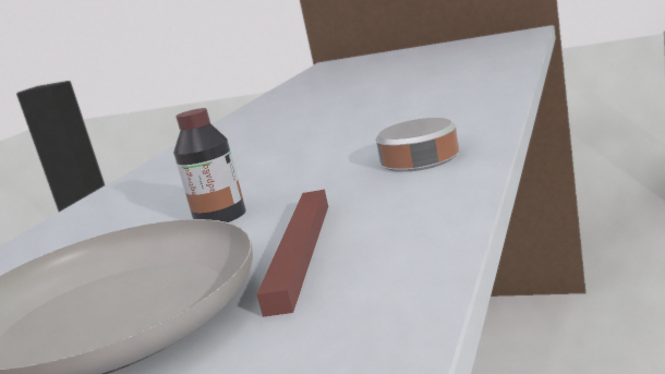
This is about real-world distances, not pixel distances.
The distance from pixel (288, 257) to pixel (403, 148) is 23.2 centimetres.
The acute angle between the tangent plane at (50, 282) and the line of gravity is 55°.
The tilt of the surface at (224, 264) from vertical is 64°.
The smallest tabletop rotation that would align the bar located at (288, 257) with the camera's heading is 10°.
